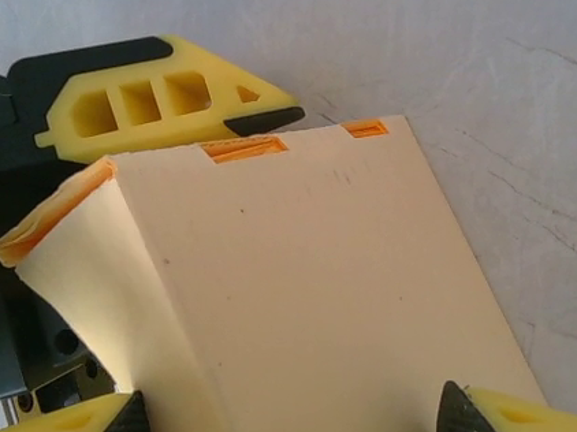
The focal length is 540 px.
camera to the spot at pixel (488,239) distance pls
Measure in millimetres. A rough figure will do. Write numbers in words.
one hundred forty-five millimetres
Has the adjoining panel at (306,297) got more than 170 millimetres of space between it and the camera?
no
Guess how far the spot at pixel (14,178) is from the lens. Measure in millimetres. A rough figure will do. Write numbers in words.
one hundred thirty-two millimetres
